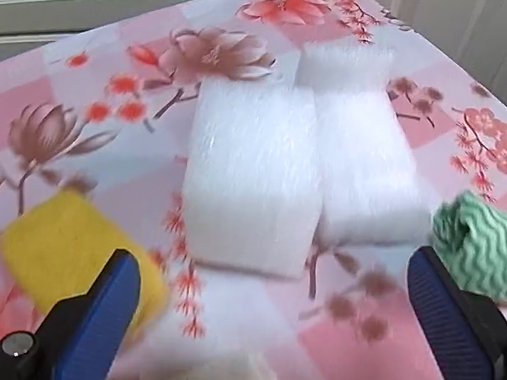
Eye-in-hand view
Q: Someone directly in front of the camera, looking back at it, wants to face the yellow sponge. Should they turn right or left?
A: Right
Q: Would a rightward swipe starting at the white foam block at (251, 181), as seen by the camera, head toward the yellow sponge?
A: No
